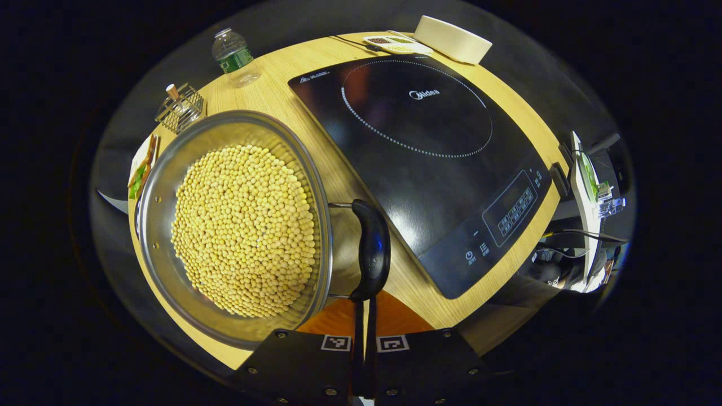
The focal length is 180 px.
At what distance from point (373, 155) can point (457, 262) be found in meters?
0.122

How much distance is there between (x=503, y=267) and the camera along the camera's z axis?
0.161 m

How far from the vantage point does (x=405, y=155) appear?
142 millimetres

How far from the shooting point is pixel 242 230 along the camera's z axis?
157 mm

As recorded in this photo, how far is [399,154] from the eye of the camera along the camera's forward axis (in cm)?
14.2

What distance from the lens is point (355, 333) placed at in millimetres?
72

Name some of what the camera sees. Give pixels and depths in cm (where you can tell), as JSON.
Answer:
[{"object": "small tray", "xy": [395, 43]}, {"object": "wire holder", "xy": [179, 107]}, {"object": "wooden table", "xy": [282, 102], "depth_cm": 20.1}, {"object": "white box", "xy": [451, 38]}, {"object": "black induction cooktop", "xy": [429, 146], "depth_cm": 14.4}, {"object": "water bottle", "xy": [232, 53]}]

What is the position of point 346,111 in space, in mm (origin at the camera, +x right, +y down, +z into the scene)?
(-14, -103, 150)

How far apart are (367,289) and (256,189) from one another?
0.149 m

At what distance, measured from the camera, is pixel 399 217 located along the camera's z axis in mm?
133

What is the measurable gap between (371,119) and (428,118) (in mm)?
57

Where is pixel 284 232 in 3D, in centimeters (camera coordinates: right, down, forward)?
(-7.3, 2.8, 15.9)

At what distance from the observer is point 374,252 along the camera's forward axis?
10.5 cm

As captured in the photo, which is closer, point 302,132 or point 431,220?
point 431,220

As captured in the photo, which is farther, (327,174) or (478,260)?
(327,174)

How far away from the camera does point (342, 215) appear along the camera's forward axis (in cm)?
17.1

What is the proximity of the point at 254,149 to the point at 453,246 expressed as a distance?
0.226 m
